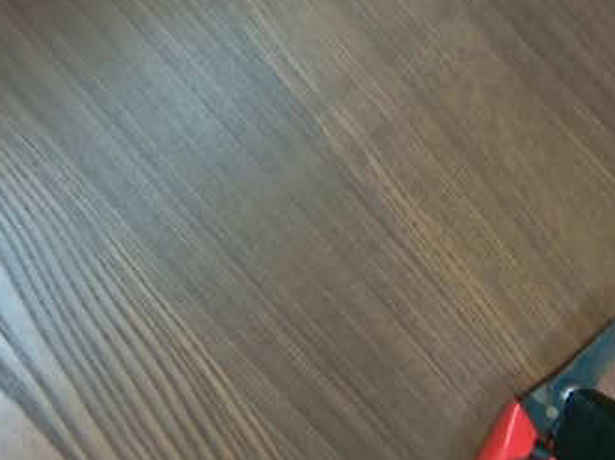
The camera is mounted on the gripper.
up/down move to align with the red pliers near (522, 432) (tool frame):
Down by 7 inches.
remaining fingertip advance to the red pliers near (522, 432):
6 inches.
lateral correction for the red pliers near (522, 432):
Right by 5 inches.
